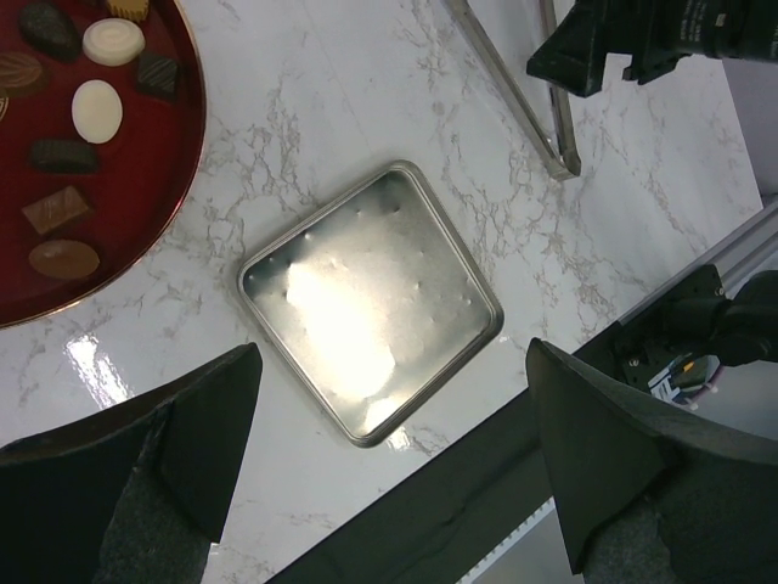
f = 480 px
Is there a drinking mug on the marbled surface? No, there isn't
The silver lid seen at (365,304) — depth (millimeters)? I'd estimate 403 millimeters.
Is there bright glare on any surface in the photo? Yes, on the shiny metal and the tabletop
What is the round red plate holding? Pieces that look like chocolates
Find the true width of the silver lid seen at (365,304). (in millimeters) Around 189 millimeters across.
